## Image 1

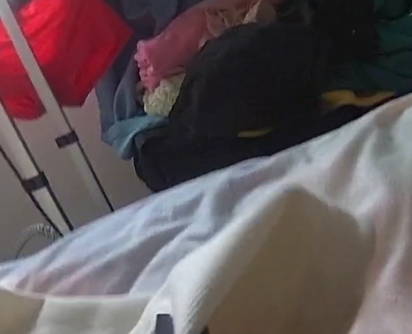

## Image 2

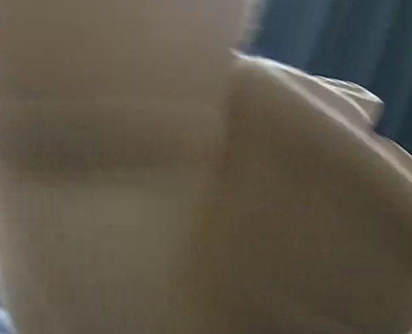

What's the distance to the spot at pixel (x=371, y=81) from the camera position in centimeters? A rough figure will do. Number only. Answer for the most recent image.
167
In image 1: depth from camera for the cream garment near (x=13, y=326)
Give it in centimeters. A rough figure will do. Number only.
24
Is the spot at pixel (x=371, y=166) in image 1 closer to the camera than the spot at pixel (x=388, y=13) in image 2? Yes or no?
yes
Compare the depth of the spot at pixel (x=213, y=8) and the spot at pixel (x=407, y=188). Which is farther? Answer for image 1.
spot at pixel (x=213, y=8)
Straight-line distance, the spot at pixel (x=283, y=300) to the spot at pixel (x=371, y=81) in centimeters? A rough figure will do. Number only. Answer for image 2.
175
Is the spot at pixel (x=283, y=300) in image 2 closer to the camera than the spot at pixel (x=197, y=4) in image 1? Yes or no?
yes
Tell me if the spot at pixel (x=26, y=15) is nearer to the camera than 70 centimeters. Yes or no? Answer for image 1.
no
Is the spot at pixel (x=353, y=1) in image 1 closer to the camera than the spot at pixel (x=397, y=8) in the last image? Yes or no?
yes
